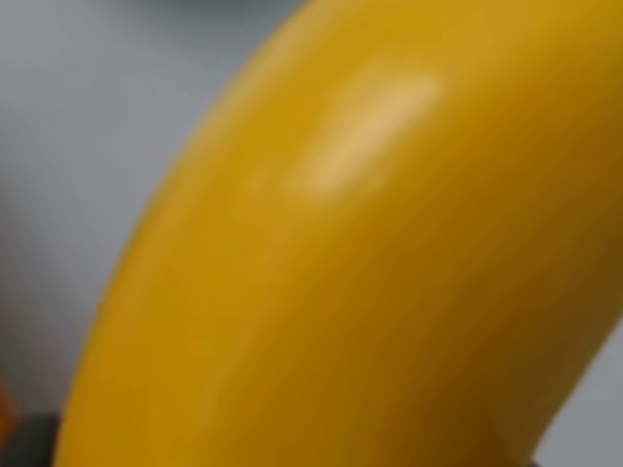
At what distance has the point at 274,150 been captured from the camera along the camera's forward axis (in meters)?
0.080

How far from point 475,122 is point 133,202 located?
0.768 ft

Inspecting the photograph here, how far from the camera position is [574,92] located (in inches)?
3.04

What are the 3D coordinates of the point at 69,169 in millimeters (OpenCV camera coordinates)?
(-64, -17, 300)

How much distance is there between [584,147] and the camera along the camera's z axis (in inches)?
3.07

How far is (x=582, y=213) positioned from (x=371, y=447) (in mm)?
21

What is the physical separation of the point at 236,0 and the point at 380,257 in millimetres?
234

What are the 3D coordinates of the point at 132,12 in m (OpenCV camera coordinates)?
(-0.047, -0.058, 0.297)

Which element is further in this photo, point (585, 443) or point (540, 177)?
point (585, 443)

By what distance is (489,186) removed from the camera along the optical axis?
77 millimetres

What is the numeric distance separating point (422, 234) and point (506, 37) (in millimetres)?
14

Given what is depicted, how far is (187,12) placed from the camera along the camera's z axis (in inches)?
11.78

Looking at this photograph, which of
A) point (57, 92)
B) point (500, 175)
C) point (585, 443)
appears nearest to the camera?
point (500, 175)

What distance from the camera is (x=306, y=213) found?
3.04 inches

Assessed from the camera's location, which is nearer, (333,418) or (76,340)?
(333,418)

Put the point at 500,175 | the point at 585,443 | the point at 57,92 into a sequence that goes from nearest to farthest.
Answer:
the point at 500,175
the point at 57,92
the point at 585,443

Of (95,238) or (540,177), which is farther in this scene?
(95,238)

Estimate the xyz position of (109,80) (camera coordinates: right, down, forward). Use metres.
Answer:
(-0.054, -0.040, 0.298)

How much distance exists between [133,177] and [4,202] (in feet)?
0.114

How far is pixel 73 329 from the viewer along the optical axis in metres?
0.305

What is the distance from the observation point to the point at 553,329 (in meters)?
0.082

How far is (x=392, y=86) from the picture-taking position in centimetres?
7.8

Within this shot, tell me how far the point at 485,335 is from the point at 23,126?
23.6cm
